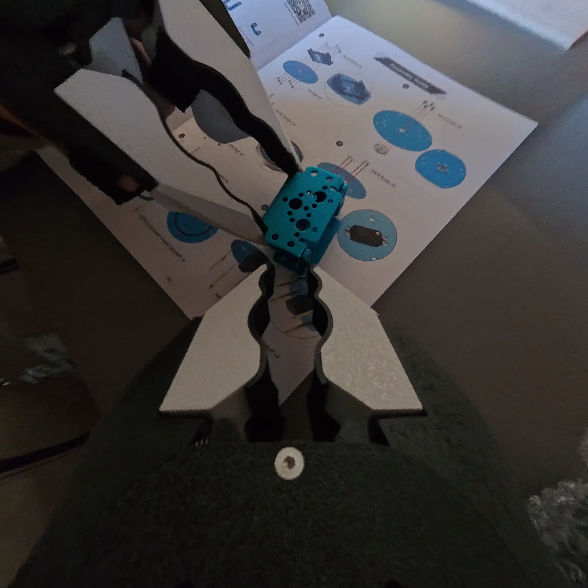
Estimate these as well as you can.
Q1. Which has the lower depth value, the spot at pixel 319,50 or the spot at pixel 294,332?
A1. Of the spot at pixel 294,332 and the spot at pixel 319,50, the one nearer the lens is the spot at pixel 294,332.

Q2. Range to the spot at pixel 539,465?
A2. The z-distance from the camera to the spot at pixel 539,465 is 125 mm.

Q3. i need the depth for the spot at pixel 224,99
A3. The spot at pixel 224,99 sits 129 mm from the camera.

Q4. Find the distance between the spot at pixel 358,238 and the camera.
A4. The distance between the lens and the spot at pixel 358,238 is 168 mm.

